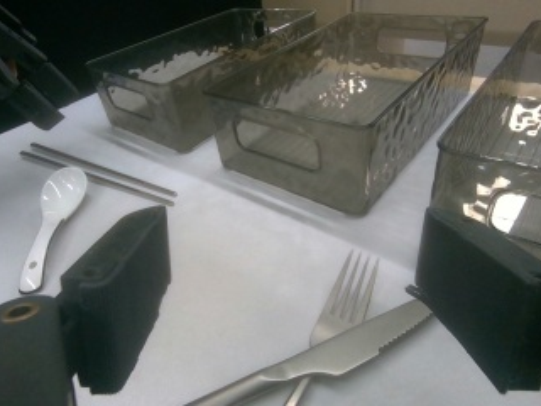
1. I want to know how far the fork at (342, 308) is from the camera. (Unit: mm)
220 millimeters.
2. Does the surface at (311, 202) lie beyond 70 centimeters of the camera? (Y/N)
N.
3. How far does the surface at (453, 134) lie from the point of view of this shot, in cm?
22.4 centimeters.
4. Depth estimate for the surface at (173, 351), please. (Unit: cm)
21.0 centimeters.
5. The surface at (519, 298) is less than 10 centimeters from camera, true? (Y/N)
Y.
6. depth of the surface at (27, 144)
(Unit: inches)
17.4 inches.
